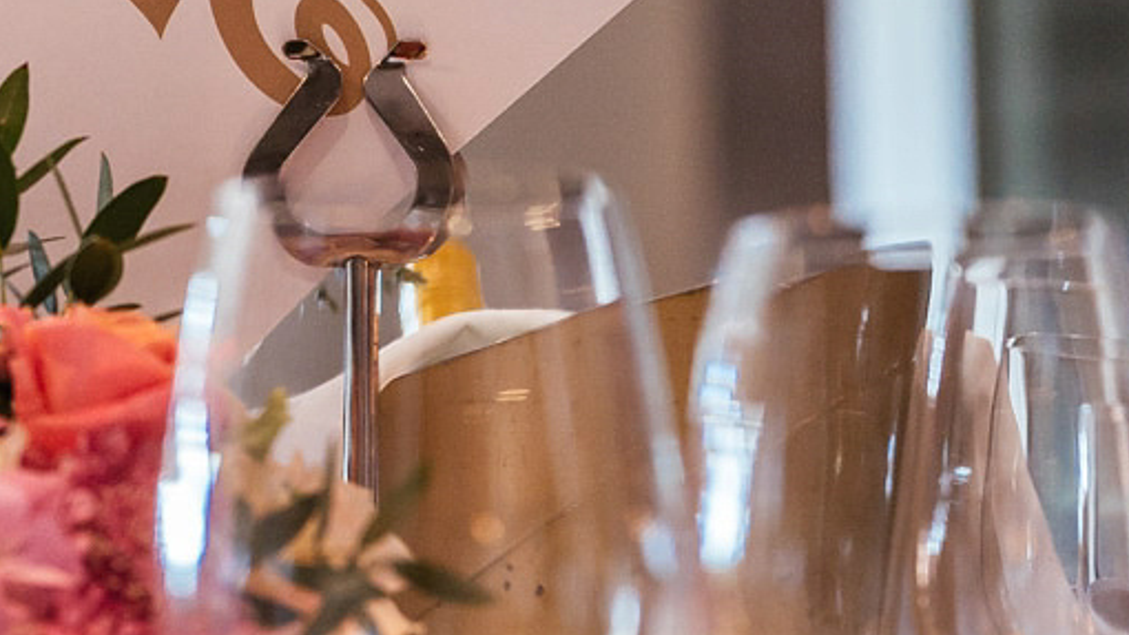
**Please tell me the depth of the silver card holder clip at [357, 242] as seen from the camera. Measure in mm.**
654 mm

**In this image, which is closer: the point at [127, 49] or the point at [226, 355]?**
The point at [226, 355]

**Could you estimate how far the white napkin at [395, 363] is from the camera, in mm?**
677 mm

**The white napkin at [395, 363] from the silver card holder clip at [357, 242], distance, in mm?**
35 mm

